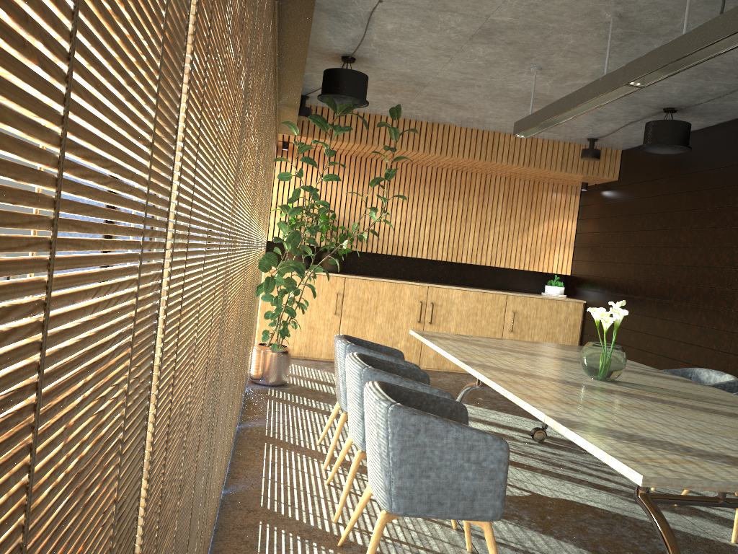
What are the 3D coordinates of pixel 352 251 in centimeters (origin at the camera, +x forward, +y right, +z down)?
(1004, -25, -40)

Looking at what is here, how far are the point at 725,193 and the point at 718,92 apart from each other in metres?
1.31

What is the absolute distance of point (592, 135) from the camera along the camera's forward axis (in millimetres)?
8440

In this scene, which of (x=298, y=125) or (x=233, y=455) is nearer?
(x=233, y=455)

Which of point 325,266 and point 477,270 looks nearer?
point 325,266

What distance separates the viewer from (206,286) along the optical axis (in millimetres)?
1720

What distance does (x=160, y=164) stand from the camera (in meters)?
0.91

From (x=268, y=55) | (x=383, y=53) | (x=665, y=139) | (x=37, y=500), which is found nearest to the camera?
(x=37, y=500)

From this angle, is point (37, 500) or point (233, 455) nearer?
point (37, 500)

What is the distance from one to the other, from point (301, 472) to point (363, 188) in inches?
235

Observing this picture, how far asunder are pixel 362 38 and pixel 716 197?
171 inches

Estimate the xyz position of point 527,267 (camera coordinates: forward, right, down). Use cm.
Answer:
(1024, 253, -14)

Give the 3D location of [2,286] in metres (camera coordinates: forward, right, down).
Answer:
(0.43, -0.25, 0.01)

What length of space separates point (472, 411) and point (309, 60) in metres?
4.13

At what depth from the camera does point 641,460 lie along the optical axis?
7.86 feet

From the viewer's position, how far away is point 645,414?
3.28 m

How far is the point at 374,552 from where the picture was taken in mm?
2927

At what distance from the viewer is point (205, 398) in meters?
2.04

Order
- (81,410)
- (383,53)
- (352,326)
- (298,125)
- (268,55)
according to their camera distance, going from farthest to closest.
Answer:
(352,326) → (298,125) → (383,53) → (268,55) → (81,410)

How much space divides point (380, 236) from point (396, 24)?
15.9 ft

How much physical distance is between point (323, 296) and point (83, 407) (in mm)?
8554

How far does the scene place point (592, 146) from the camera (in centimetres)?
863

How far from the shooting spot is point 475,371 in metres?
4.07
